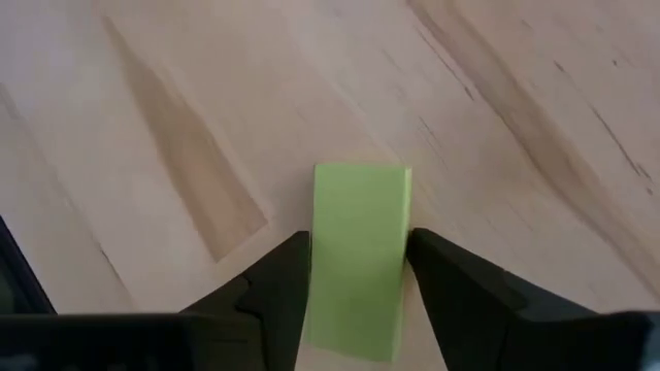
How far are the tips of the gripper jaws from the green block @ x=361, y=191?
25 millimetres.
